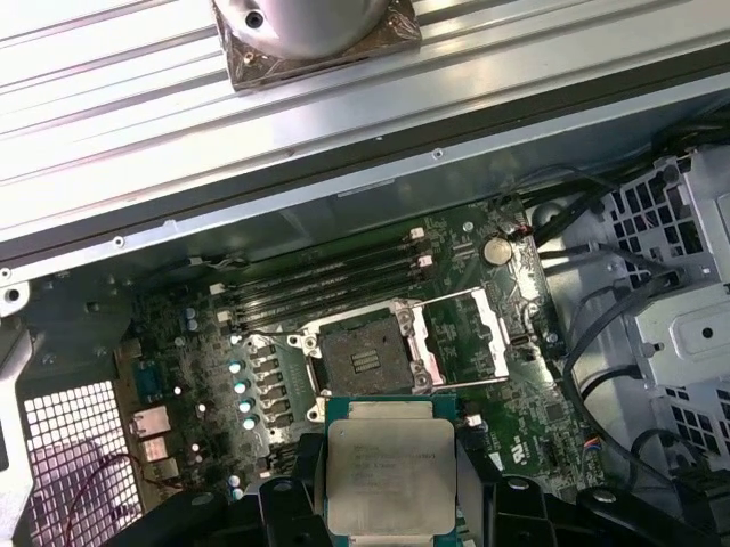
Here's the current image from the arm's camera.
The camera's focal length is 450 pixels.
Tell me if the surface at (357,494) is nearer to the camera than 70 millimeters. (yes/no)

no

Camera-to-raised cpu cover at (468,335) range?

329 millimeters

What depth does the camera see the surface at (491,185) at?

299 millimeters

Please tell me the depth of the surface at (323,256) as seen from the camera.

334 millimeters

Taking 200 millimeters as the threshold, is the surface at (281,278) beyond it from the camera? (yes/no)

yes

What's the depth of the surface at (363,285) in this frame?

331 millimeters

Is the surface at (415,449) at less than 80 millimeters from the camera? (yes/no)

no

